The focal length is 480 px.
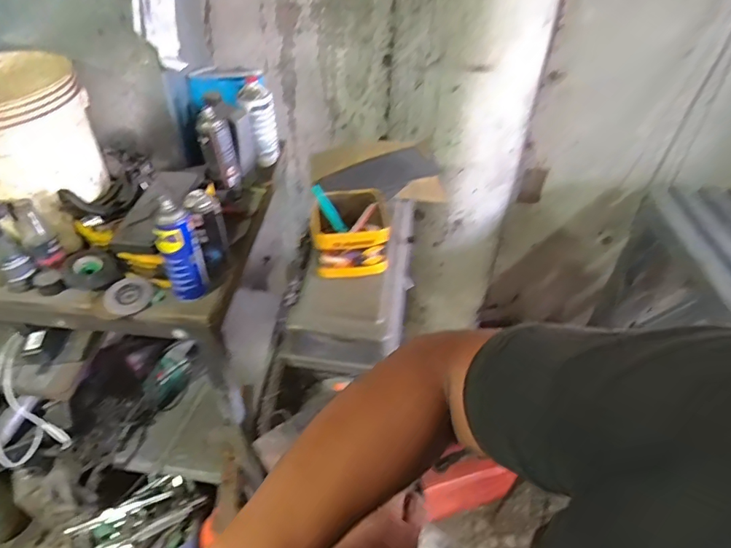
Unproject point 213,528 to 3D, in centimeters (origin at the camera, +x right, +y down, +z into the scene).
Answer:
(-41.5, 68.9, 127.4)

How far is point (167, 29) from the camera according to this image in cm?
100.8

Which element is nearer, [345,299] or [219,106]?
[345,299]

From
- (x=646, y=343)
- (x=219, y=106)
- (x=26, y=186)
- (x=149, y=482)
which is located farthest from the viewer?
(x=149, y=482)

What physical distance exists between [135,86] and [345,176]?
0.516 m

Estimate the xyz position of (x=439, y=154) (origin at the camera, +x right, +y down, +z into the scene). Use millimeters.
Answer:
(206, -341, 1405)

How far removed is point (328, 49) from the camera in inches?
54.43

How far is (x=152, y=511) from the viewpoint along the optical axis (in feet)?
4.379

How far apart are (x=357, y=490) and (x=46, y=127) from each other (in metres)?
0.857

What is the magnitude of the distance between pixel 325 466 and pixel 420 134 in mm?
1167

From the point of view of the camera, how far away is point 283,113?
1.517m

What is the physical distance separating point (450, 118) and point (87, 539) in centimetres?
151.2

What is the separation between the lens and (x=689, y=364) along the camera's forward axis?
27.8cm

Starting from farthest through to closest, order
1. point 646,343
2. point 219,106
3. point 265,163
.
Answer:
point 265,163, point 219,106, point 646,343

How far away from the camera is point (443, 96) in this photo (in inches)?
50.17

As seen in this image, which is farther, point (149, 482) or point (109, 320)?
point (149, 482)

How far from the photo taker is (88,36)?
3.157ft

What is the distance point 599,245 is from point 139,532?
5.261 feet

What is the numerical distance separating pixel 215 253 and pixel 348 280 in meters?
0.295

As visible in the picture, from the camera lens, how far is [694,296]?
55.58 inches

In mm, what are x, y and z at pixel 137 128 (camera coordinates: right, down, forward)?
(-546, -347, 1107)

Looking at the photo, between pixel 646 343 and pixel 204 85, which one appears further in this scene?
pixel 204 85

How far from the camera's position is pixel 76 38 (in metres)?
0.972
